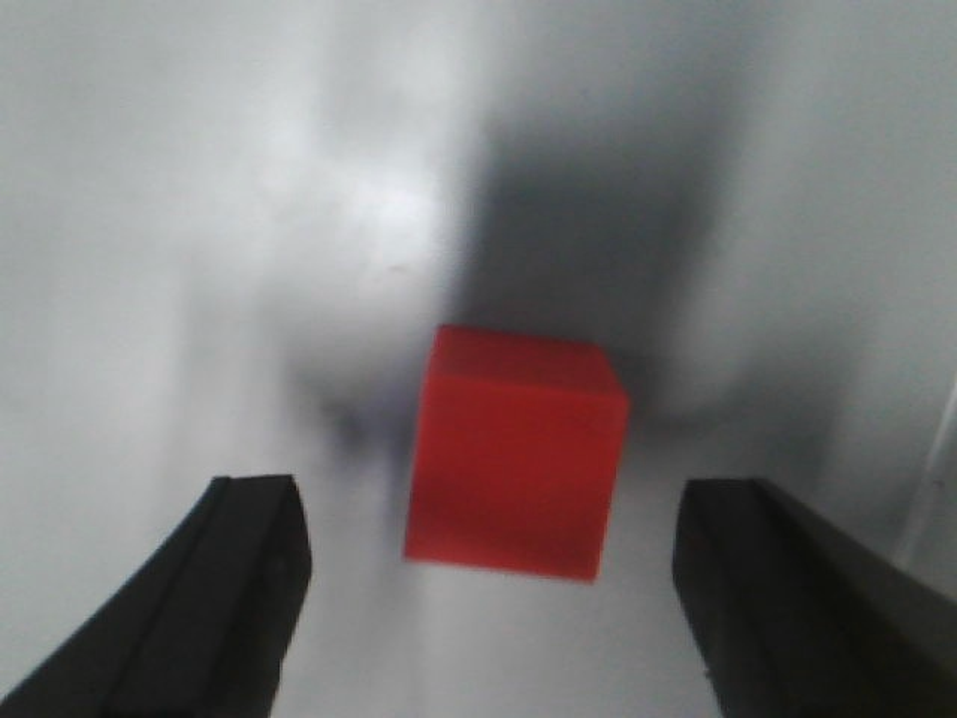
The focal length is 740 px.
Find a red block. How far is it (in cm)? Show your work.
Location: (524, 415)
Edge pixels: (417, 440), (616, 465)
Size in the image = sqrt((616 - 417)^2 + (465 - 440)^2) = 201 px
Physical size: about 3.3 cm
Depth = focal length * physical size / size in the image = 740 * 3.3 / 201 = 12.1 cm
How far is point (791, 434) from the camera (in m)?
0.16
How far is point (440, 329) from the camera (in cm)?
15.1
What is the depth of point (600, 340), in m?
0.16
